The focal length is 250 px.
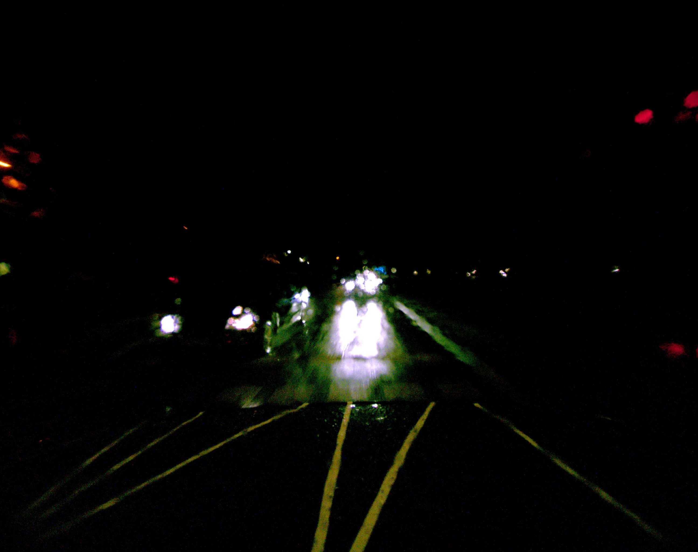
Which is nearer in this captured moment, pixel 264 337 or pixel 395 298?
pixel 264 337

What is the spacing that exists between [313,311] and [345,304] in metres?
2.84

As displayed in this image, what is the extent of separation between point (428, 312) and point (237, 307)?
6.16 m

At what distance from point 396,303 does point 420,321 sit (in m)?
4.87

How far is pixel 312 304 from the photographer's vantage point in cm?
1397

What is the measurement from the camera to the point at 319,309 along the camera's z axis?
11.8m

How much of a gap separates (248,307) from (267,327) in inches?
28.6

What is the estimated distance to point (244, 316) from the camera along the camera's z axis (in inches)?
170

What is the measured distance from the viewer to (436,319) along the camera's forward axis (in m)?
7.30

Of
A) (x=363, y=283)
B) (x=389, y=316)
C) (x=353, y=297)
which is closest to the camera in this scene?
(x=389, y=316)

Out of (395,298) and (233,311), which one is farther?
(395,298)

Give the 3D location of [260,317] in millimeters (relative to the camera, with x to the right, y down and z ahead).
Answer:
(-1614, 698, 4415)

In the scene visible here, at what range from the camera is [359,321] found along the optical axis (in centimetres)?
810

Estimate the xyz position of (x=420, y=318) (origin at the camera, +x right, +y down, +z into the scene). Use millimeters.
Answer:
(2137, 1223, 7474)

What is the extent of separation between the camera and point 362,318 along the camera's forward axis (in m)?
8.57

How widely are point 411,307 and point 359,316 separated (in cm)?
214

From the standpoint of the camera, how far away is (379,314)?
9.17m

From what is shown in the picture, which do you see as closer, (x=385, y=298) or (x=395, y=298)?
(x=395, y=298)

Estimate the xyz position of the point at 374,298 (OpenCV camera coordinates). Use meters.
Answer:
(1.38, 1.13, 14.23)

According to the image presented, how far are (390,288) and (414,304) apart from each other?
27.4 ft

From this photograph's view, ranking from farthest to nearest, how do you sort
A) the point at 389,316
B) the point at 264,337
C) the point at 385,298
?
the point at 385,298 → the point at 389,316 → the point at 264,337

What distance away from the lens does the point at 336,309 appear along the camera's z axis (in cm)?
1174

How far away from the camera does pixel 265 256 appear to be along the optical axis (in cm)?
3590
